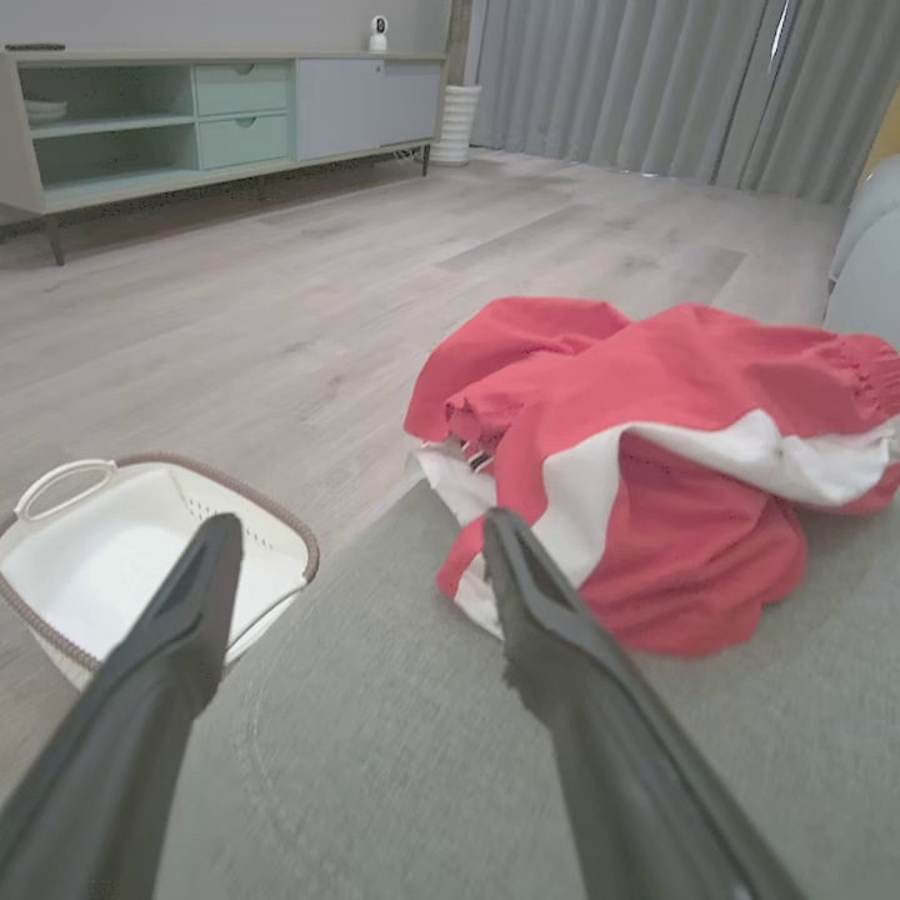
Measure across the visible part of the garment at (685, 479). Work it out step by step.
True size ≈ 21.5 cm
Opposite edges: (424, 450), (888, 502)
Size in the image = √((888 − 424)² + (502 − 450)²) = 467 px
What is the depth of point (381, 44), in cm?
272.9
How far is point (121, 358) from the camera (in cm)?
124.6
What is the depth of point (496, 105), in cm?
363.0
